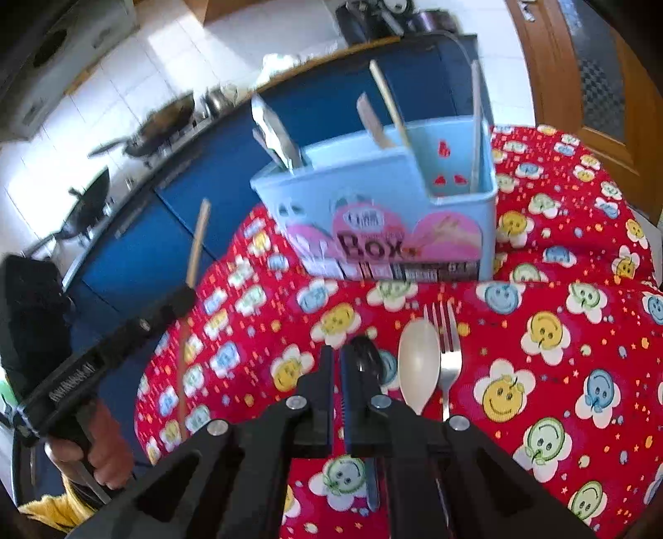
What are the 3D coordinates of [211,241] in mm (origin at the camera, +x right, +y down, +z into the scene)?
(-366, -141, 701)

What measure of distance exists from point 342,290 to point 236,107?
635 mm

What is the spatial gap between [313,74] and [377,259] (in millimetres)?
728

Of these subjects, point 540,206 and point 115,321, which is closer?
point 540,206

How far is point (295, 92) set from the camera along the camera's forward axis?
57.9 cm

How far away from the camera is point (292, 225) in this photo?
21.1cm

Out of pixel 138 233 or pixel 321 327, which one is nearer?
pixel 321 327

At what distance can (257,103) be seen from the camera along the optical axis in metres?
0.186

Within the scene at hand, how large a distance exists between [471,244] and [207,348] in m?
0.281

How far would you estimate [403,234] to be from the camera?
0.171 m

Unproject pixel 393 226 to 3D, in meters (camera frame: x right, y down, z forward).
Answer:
(0.043, -0.042, 0.169)

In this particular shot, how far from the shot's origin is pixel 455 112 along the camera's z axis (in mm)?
893

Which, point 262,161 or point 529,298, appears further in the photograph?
point 262,161

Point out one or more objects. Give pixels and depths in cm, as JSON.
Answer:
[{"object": "dark-handled utensil", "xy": [367, 353], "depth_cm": 15.5}, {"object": "silver metal fork", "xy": [448, 348], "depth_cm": 15.1}, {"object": "cream plastic spoon", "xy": [417, 365], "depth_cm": 14.7}, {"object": "dark handle", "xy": [372, 481], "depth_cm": 11.7}]

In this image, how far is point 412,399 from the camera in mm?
135

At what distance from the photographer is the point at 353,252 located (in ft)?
0.675

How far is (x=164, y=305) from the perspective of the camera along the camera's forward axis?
0.419ft

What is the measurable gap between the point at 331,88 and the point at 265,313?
749 mm
